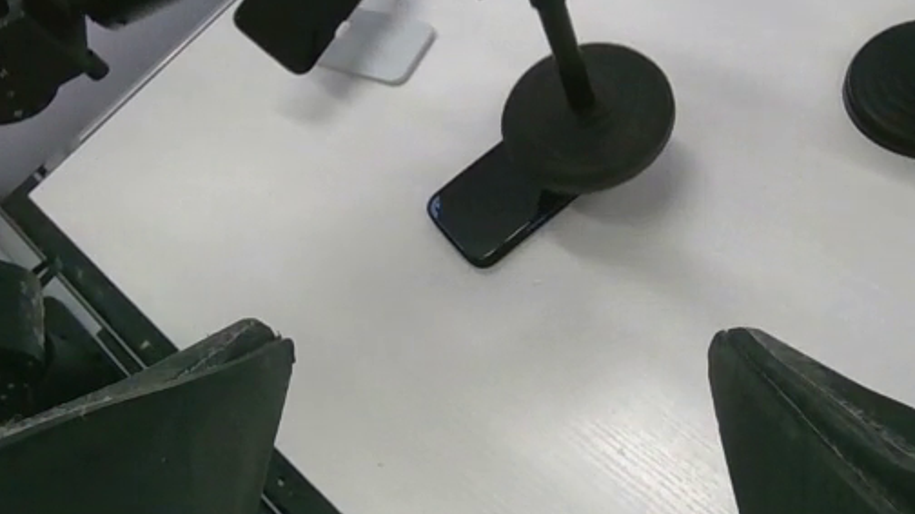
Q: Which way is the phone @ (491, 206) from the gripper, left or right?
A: left
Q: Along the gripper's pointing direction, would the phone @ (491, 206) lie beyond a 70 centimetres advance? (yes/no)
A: no
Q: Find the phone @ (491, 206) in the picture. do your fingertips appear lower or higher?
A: lower
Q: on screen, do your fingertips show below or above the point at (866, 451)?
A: above
